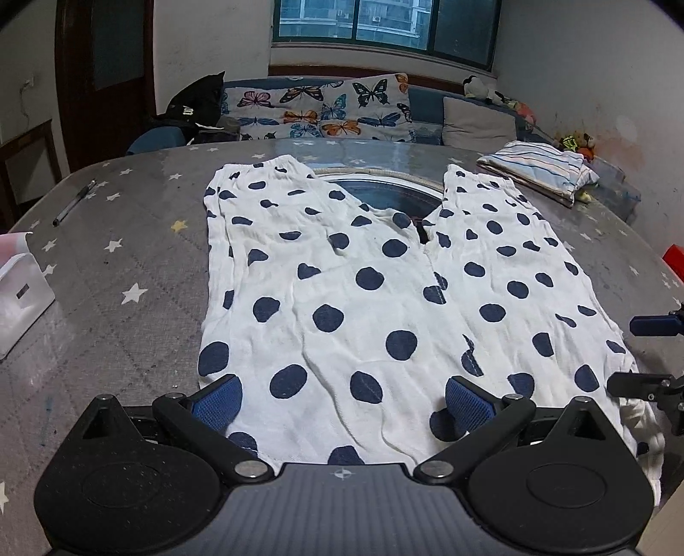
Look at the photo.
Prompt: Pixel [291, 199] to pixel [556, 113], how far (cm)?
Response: 256.9 centimetres

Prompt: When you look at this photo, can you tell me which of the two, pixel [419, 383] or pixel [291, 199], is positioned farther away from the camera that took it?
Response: Pixel [291, 199]

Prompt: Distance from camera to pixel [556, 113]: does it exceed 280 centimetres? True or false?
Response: False

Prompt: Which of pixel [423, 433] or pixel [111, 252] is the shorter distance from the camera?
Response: Pixel [423, 433]

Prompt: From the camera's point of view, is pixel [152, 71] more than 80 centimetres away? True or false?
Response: True

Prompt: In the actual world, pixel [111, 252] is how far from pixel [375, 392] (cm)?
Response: 29.0 centimetres

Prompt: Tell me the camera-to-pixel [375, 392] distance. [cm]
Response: 15.9 centimetres

